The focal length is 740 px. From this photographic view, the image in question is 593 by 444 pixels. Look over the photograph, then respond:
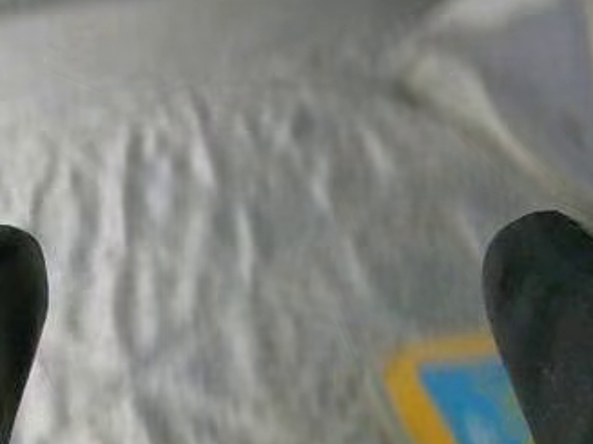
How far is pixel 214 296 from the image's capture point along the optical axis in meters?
0.42

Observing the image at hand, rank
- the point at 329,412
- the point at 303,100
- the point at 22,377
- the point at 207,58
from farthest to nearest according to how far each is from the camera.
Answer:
the point at 207,58 → the point at 303,100 → the point at 329,412 → the point at 22,377

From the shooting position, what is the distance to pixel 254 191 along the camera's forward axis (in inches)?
21.32

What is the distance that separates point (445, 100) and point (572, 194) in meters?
0.17

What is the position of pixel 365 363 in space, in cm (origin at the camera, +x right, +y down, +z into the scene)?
(3.2, 6.8, 35.8)

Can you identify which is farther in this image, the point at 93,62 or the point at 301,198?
the point at 93,62

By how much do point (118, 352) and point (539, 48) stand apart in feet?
1.06

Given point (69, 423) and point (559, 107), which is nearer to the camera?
point (69, 423)

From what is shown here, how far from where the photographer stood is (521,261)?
96 mm

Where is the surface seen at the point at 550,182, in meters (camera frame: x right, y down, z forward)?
(0.168, -0.026, 0.507)

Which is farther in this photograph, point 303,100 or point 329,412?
point 303,100

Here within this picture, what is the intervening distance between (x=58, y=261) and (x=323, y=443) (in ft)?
0.79

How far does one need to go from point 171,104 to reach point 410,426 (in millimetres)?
500

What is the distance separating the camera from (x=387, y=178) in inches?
21.41

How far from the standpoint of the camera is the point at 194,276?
440 mm

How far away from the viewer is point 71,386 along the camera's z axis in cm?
35.5

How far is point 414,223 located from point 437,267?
5.5 centimetres

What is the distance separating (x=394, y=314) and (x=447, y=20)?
30.7 cm

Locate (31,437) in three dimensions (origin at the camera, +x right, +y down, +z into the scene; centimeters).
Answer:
(-12.1, 9.9, 32.6)

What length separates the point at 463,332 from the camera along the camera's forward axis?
1.229ft

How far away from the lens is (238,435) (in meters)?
0.32

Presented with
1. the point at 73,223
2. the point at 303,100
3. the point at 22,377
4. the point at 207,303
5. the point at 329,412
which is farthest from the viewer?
the point at 303,100

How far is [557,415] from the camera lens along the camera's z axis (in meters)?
0.09
